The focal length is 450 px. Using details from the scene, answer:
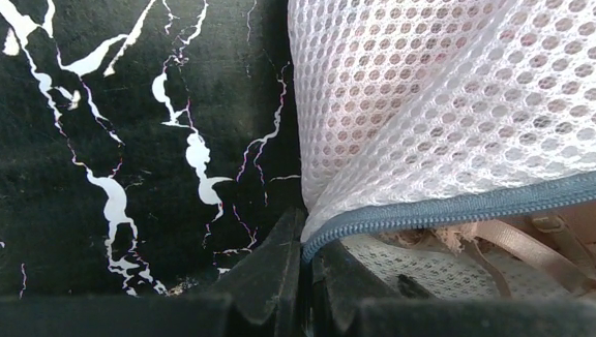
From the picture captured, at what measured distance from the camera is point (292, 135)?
0.574 feet

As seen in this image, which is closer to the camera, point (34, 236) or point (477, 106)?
point (477, 106)

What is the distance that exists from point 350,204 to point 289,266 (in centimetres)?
1.9

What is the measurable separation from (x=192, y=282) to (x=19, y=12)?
111 mm

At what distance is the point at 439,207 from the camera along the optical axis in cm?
9.1

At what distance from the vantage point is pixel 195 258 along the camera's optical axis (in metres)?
0.178

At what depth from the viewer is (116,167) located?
0.158m

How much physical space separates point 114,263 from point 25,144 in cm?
5.2

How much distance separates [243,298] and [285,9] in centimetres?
11.3

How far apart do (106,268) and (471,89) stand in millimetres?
142

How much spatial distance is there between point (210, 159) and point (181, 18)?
5.1cm

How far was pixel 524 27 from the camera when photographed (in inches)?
3.38

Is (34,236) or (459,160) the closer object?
(459,160)

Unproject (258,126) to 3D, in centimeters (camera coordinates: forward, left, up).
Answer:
(16.9, 1.5, 1.6)

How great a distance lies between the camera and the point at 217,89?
0.161 m

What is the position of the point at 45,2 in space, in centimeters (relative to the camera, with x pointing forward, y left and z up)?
(13.7, 7.7, 5.1)

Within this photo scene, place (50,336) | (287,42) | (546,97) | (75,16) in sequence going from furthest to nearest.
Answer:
(287,42)
(75,16)
(546,97)
(50,336)

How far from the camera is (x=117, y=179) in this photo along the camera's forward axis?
0.524 feet

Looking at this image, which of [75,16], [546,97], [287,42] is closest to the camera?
[546,97]

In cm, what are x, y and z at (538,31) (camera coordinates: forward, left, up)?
(8.4, -4.7, 2.7)

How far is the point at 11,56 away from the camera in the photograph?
0.457ft

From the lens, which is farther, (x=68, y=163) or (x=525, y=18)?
(x=68, y=163)

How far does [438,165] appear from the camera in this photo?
0.092 m
